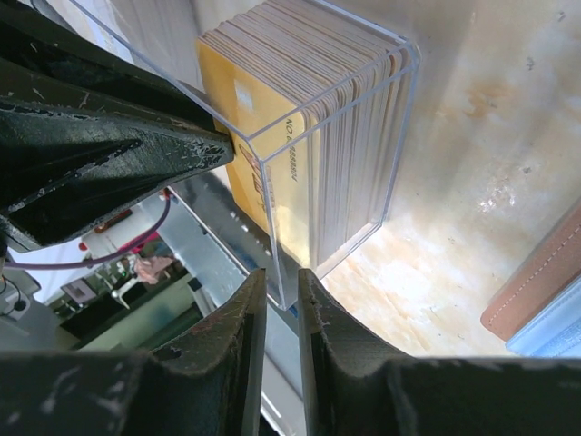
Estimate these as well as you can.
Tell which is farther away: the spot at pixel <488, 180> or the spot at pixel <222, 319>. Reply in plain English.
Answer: It would be the spot at pixel <488, 180>.
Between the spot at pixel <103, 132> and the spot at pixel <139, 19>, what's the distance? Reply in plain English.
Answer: I get 0.090m.
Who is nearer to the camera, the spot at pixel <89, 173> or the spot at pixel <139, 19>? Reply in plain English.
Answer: The spot at pixel <89, 173>, by the look of it.
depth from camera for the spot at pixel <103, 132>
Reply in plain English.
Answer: The camera is 0.128m from the spot at pixel <103, 132>.
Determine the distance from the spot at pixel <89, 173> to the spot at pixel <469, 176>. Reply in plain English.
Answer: The distance is about 0.131m.
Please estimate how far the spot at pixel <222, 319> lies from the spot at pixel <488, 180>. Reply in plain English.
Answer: ~0.092m
